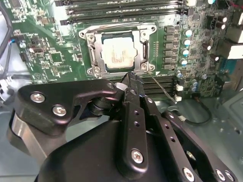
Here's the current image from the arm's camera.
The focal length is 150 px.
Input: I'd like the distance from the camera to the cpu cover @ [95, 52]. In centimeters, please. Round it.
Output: Somewhere near 21 centimeters.
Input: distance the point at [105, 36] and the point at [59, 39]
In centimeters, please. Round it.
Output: The distance is about 6 centimeters.
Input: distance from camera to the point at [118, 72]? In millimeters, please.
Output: That's 227 millimeters.
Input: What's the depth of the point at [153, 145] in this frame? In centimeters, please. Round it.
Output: The camera is 8 centimeters from the point at [153, 145].
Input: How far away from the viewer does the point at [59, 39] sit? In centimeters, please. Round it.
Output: 21 centimeters, roughly.
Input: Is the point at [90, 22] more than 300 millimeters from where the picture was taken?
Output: no
